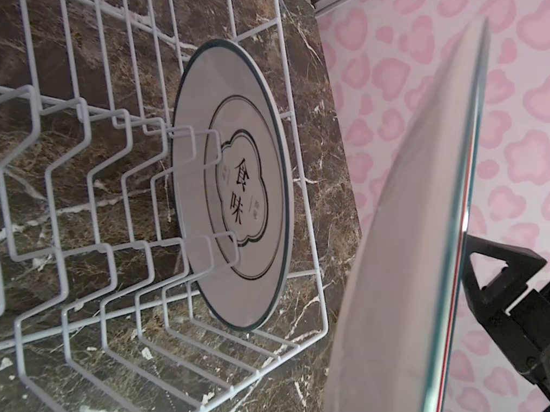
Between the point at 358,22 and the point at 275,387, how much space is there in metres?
0.638

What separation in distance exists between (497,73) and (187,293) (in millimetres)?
601

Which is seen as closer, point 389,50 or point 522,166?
point 522,166

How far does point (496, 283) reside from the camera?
0.843ft

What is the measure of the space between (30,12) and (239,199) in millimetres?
198

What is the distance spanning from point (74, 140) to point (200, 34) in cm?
20.2

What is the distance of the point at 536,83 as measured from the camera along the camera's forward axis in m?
0.563

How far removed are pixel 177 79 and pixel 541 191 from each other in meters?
0.598

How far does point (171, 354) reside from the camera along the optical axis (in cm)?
33.2

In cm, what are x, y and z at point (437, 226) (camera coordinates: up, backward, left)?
(-0.4, -6.4, -3.0)

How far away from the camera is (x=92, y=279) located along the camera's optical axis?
306 millimetres

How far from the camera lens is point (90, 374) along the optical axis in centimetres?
27.6

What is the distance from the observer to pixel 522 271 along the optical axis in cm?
24.4

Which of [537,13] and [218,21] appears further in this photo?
[537,13]

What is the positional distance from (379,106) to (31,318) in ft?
2.108

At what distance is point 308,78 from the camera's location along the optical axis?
0.636 meters

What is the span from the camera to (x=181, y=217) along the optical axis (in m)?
0.360

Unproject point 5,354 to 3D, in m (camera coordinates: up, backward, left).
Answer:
(-0.090, -0.258, 0.169)

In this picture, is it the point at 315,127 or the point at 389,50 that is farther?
the point at 389,50

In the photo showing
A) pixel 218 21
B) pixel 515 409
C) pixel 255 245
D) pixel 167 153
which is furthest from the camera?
pixel 515 409

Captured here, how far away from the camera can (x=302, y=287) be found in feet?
1.691

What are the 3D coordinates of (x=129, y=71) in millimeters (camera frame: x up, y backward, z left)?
(113, -367, 128)

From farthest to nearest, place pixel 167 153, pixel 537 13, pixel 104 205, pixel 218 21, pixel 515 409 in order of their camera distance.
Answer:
1. pixel 515 409
2. pixel 537 13
3. pixel 218 21
4. pixel 167 153
5. pixel 104 205
